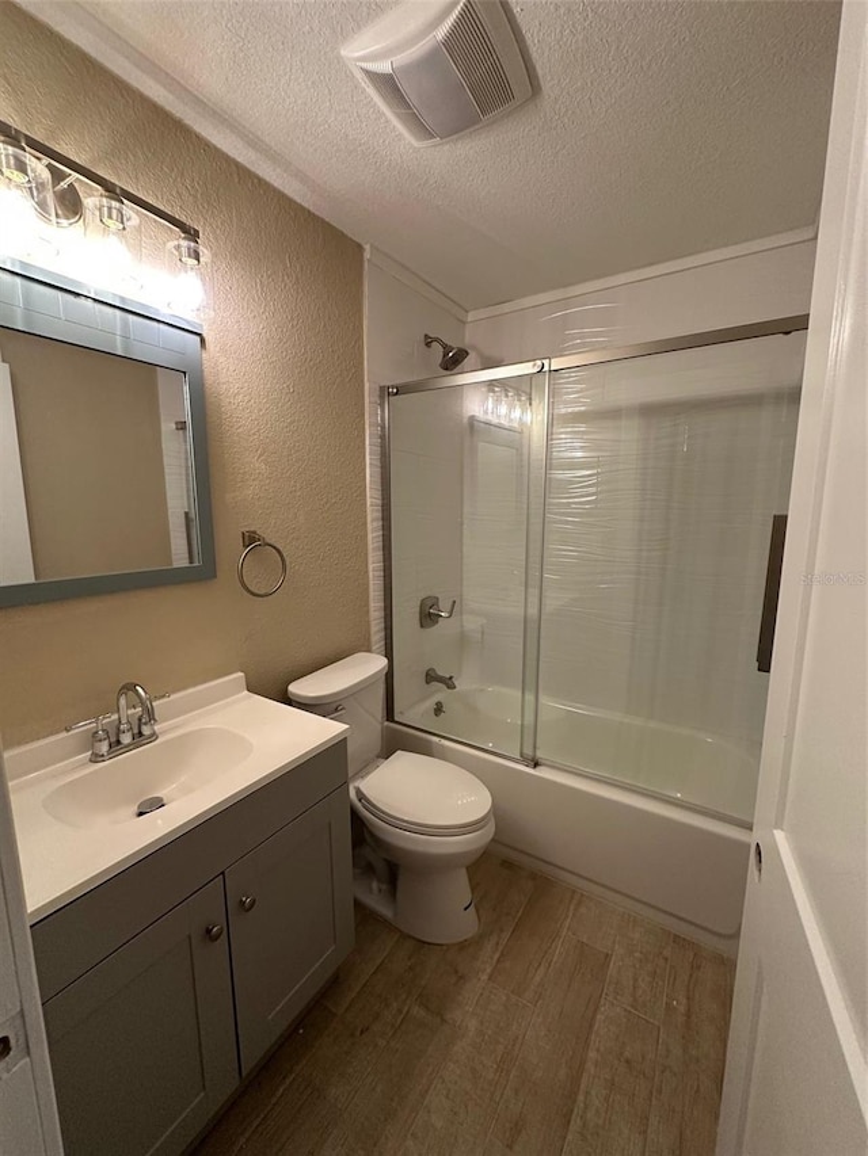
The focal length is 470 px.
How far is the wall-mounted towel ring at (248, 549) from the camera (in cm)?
148.3
